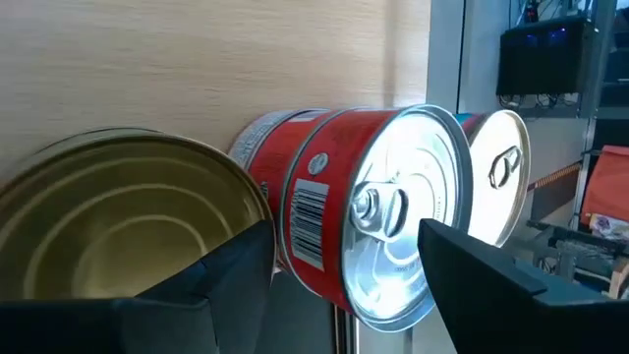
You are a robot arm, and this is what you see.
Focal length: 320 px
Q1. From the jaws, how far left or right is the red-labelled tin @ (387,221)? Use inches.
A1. right 0.5in

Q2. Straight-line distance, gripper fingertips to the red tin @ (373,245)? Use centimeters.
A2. roughly 1.0cm

